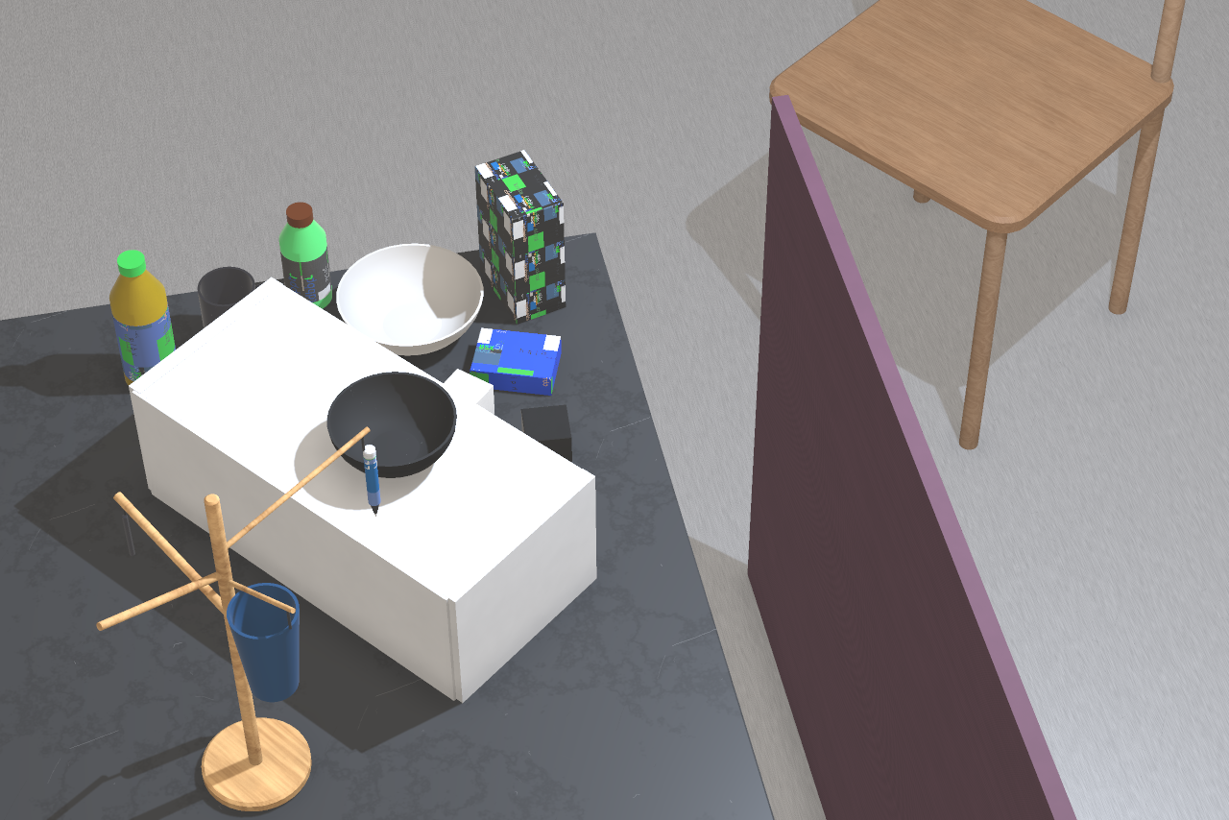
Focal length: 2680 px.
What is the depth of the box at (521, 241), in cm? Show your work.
Real span ≈ 19.4 cm
Endpoints: (517, 153), (526, 320)
Span in the image = √((526 - 517)² + (320 - 153)²) = 167 px
Depth = focal length · real span / span in the image = 2680 · 19.4 / 167 = 311.3 cm
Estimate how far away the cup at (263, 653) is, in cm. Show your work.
Real span ≈ 11.3 cm
Endpoints: (263, 583), (263, 700)
Span in the image = 700 - 583 = 117 px
Depth = focal length · real span / span in the image = 2680 · 11.3 / 117 = 258.8 cm
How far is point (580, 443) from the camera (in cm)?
297.9
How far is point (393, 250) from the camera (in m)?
3.12
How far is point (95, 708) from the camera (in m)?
2.73
